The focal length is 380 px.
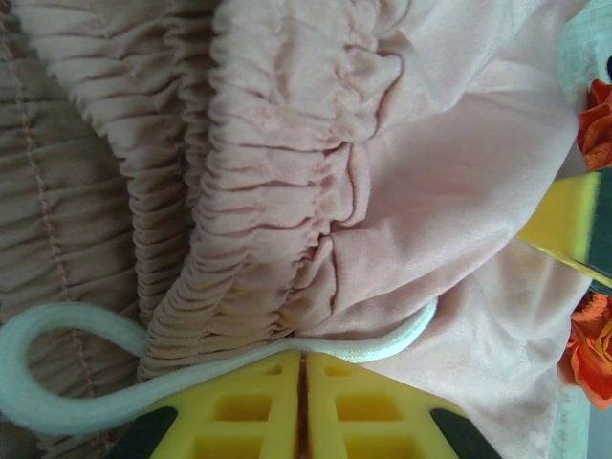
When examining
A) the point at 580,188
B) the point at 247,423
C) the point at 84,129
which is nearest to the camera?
the point at 247,423

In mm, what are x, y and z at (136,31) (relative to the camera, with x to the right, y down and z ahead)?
(-33, -41, 75)

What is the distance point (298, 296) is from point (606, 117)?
443 millimetres

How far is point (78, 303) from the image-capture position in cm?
7.9

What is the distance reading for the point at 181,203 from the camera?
8.6 cm

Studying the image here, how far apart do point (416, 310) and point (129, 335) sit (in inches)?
2.96

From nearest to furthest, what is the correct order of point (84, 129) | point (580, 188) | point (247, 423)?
1. point (247, 423)
2. point (84, 129)
3. point (580, 188)

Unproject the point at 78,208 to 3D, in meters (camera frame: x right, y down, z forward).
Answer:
(-0.048, -0.005, 0.080)

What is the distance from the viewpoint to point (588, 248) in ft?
0.462

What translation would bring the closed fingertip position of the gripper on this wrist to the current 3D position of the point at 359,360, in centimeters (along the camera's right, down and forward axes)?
(1.4, -0.1, 0.2)

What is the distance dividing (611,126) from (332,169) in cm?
43.8

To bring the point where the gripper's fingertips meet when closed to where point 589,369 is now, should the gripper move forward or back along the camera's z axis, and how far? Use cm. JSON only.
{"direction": "forward", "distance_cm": 26.2}

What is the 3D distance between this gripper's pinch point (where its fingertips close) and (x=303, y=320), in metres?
0.015

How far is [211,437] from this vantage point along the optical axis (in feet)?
0.194

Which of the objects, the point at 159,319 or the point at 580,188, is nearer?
the point at 159,319

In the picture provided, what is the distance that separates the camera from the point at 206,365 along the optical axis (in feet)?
0.263

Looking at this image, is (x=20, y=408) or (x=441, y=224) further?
(x=441, y=224)

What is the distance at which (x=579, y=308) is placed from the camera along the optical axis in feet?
1.135

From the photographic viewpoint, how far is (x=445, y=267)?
107 mm

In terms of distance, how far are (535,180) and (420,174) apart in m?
0.038

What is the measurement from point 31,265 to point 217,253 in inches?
1.52

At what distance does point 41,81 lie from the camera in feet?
0.254

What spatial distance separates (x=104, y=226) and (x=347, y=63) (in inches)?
2.46

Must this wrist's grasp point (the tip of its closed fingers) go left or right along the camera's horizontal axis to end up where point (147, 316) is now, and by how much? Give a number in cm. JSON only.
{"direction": "left", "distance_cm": 3.7}

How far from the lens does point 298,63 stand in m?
0.069

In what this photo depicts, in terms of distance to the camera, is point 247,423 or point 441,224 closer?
point 247,423

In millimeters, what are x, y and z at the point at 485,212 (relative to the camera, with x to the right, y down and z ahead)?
(52, -6, 106)
